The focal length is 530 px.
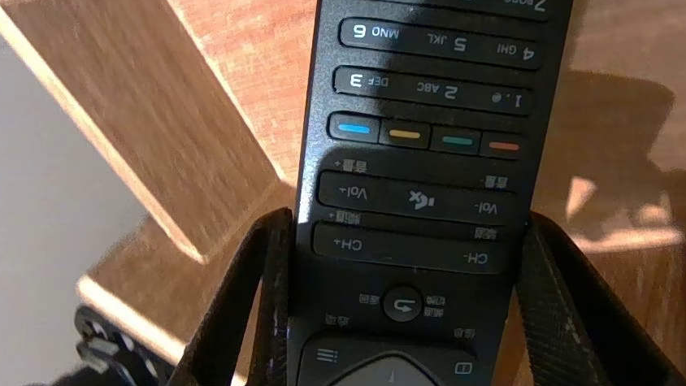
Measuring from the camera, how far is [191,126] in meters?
0.247

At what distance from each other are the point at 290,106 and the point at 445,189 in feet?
0.523

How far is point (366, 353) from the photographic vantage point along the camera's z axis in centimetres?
9.7

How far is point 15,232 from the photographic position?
0.768 meters

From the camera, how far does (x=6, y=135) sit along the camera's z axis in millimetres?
764

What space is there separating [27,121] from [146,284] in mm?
681

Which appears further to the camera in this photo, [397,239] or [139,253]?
[139,253]

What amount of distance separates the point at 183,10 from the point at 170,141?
58mm

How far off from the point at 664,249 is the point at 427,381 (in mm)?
128

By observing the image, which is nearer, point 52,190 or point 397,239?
point 397,239

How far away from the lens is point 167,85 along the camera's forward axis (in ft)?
0.777

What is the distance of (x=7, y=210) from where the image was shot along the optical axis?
76.3 cm

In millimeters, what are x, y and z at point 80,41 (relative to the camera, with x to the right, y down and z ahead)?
(-103, -59, 210)

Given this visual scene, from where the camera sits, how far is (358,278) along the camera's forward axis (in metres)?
0.098

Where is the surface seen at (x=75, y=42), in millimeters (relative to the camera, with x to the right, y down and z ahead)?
(-105, -58, 208)

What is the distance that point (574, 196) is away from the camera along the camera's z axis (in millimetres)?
192

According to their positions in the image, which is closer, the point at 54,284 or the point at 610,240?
the point at 610,240

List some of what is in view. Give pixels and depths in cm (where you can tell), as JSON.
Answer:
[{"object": "remote control", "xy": [425, 142]}, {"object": "drawer wall", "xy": [144, 118], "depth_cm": 23.0}]
